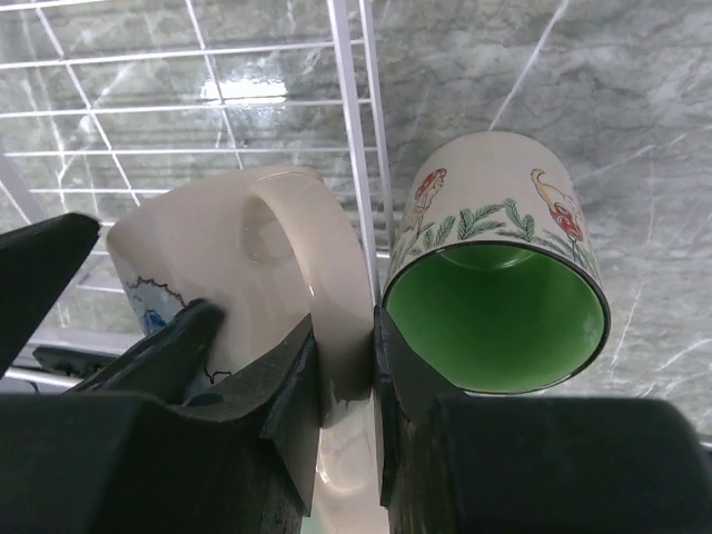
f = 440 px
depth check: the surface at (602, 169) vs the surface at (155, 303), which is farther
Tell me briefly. That would be the surface at (602, 169).
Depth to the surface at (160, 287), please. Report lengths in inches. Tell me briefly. Estimated at 5.9 inches.
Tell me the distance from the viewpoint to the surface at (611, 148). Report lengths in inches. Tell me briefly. 9.7 inches from the camera.
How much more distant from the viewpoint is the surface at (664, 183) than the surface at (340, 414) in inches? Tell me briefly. 4.8 inches, approximately.
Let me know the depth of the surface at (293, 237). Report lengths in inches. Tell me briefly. Estimated at 4.6 inches.
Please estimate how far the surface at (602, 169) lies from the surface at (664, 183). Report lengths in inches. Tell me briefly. I'd say 1.4 inches.
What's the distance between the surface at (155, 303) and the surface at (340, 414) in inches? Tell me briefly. They're about 3.0 inches apart.
